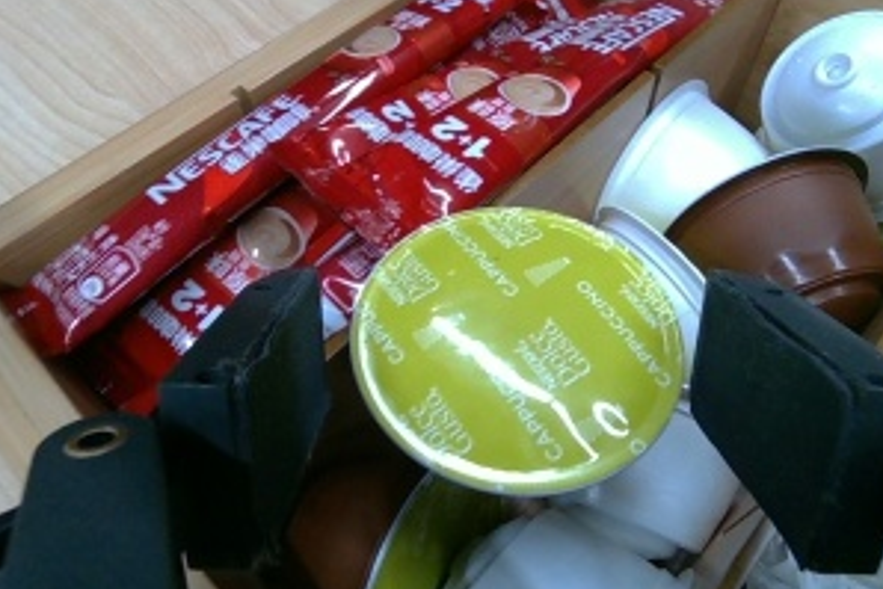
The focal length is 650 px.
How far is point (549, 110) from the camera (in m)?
0.137
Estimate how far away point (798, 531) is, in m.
0.070
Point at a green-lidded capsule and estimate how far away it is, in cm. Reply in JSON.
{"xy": [517, 347], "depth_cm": 8.7}
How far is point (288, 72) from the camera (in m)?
0.156
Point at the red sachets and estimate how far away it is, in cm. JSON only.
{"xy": [422, 102], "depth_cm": 14.6}
